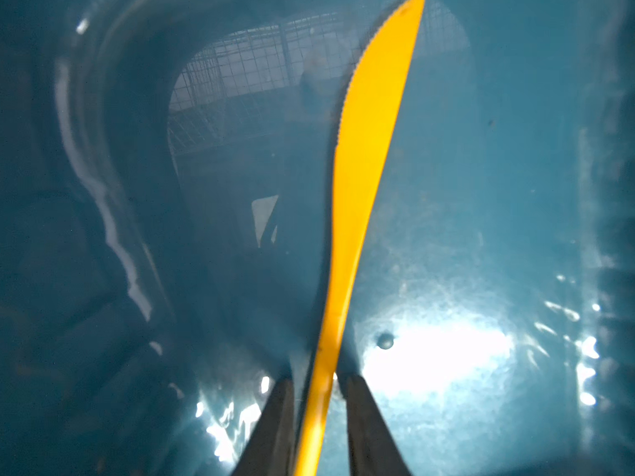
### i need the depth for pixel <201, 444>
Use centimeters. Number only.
9.8

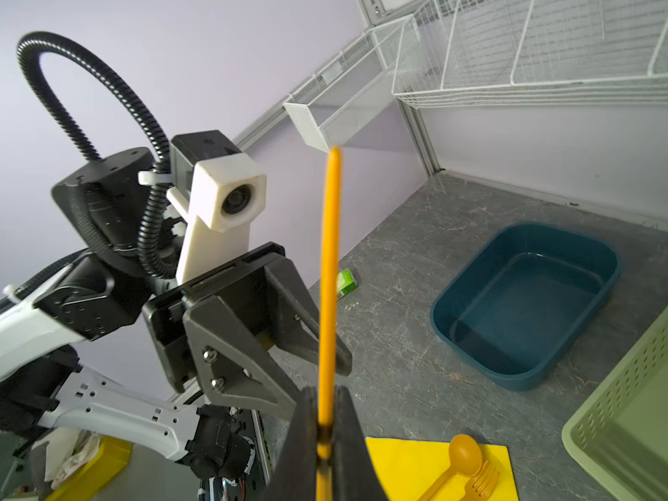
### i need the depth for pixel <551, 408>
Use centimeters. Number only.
37.8

